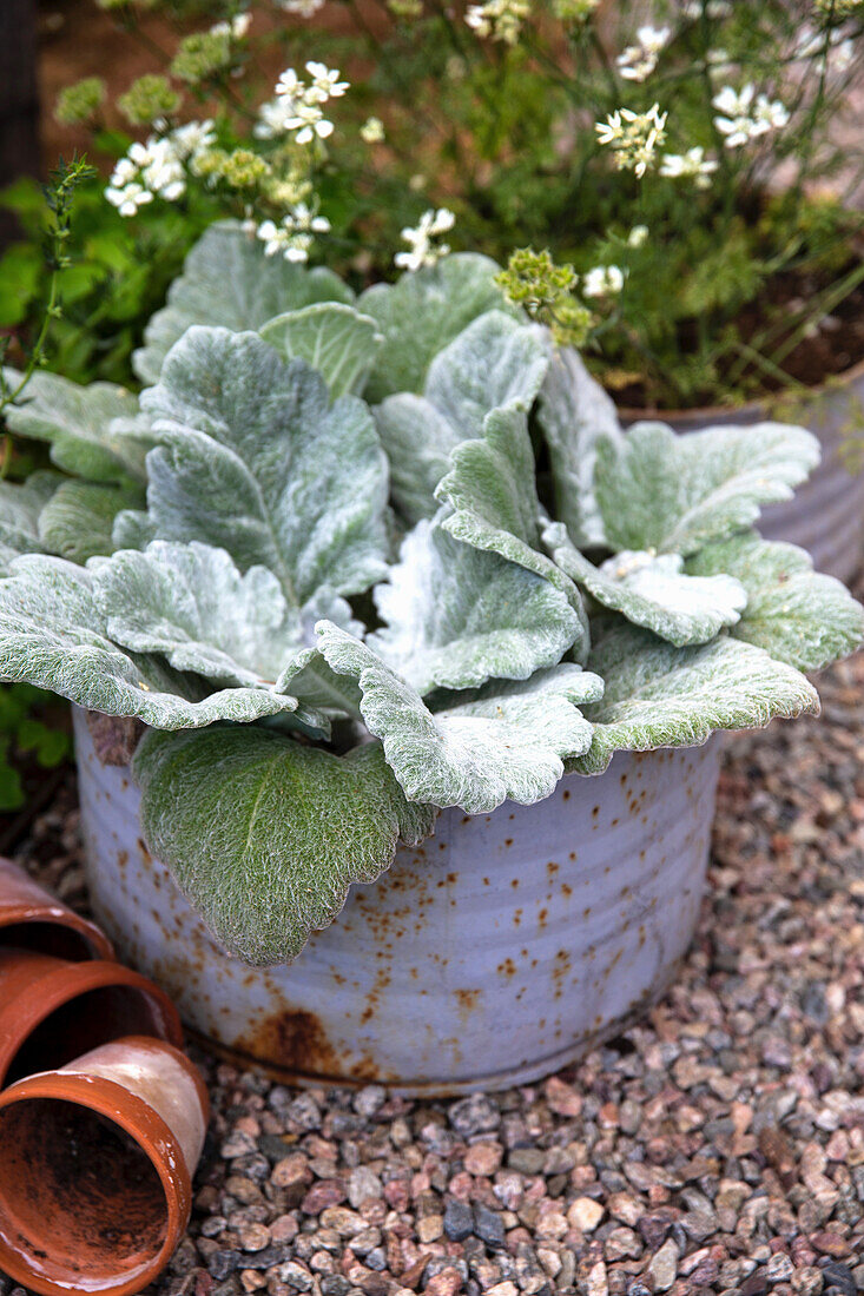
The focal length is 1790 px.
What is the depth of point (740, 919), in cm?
101.4
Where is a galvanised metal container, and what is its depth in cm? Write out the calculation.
Position in the image: (439, 934)
Endpoints: (123, 956), (698, 904)
Apparent span = sqrt((698 - 123)**2 + (956 - 904)**2) = 577 px
Real span ~ 27.6 cm
Distance from the camera = focal length * real span / apparent span = 1790 * 27.6 / 577 = 85.6 cm
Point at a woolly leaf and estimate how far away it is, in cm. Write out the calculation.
Position in the image: (270, 831)
Endpoints: (143, 807), (415, 844)
Apparent span = sqrt((415 - 143)**2 + (844 - 807)**2) = 275 px
Real span ~ 11.7 cm
Distance from the camera = focal length * real span / apparent span = 1790 * 11.7 / 275 = 76.2 cm
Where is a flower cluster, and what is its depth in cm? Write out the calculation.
Position in the image: (157, 167)
Endpoints: (111, 203), (211, 124)
Apparent span = sqrt((211 - 111)**2 + (203 - 124)**2) = 127 px
Real span ~ 6.5 cm
Distance from the camera = focal length * real span / apparent span = 1790 * 6.5 / 127 = 91.6 cm
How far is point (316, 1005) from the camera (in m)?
0.851
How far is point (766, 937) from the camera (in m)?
1.004
